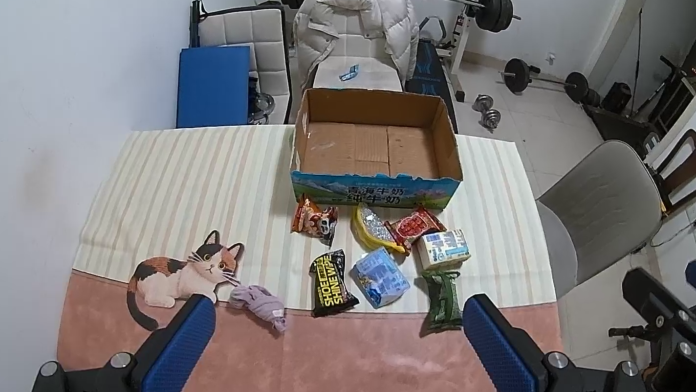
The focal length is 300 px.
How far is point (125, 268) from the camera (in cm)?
50.6
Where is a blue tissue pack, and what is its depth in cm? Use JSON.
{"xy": [381, 278], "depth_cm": 51.9}
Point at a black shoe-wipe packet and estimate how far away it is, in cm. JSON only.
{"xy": [332, 284], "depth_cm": 51.4}
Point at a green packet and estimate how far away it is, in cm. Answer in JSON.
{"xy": [442, 305], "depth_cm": 49.4}
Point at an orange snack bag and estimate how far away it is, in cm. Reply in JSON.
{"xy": [314, 219], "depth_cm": 56.3}
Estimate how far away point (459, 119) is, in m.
1.73
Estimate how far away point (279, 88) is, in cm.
117.6
